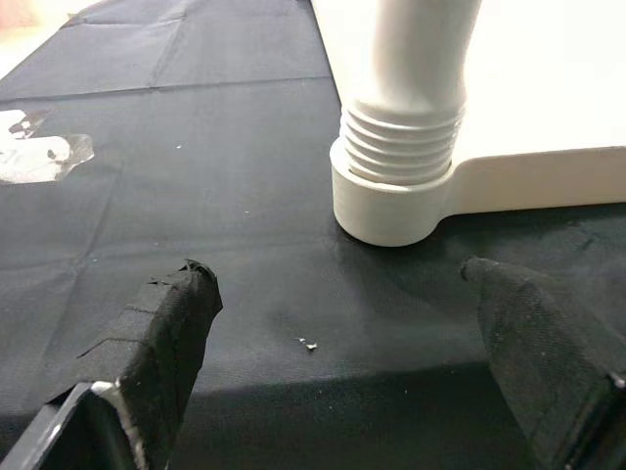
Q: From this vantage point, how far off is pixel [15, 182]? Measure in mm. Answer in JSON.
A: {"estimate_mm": 247}
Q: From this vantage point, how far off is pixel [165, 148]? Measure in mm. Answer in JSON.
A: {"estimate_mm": 270}
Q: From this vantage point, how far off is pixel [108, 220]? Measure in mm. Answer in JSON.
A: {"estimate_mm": 217}
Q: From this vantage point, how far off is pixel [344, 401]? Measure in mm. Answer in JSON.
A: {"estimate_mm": 143}
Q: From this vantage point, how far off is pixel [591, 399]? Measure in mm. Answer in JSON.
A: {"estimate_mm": 61}
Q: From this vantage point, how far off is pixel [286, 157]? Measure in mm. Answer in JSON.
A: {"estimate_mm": 254}
